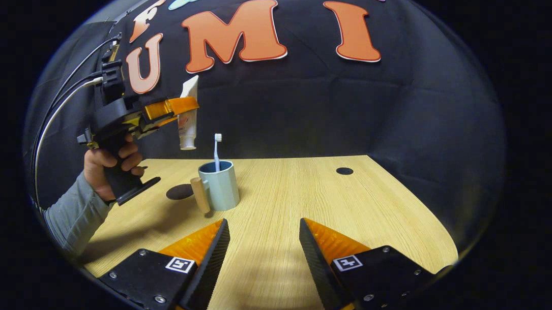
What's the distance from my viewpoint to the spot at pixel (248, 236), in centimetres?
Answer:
25.6 cm.
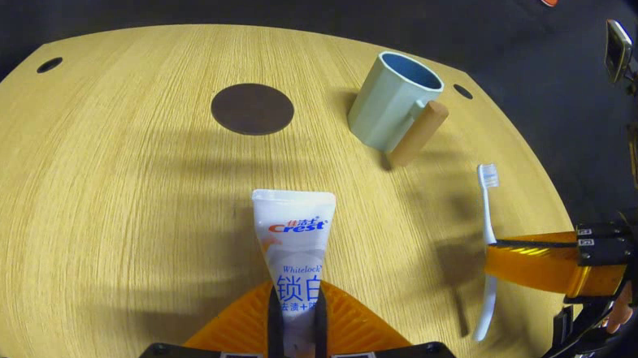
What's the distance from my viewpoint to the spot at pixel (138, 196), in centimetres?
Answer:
18.7 cm.
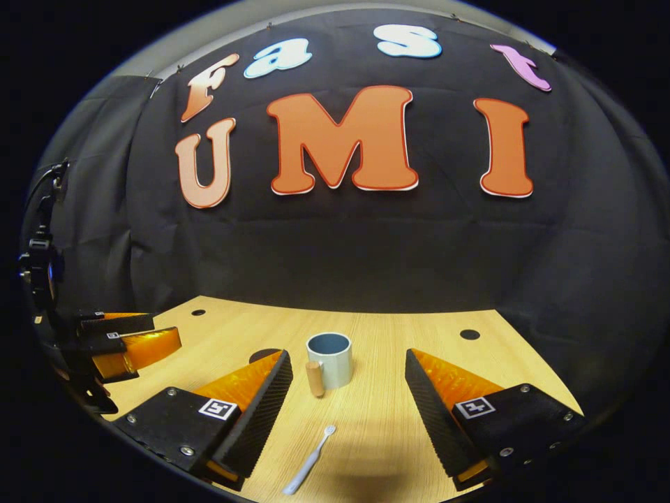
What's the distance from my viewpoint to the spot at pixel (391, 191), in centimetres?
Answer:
51.2 cm.
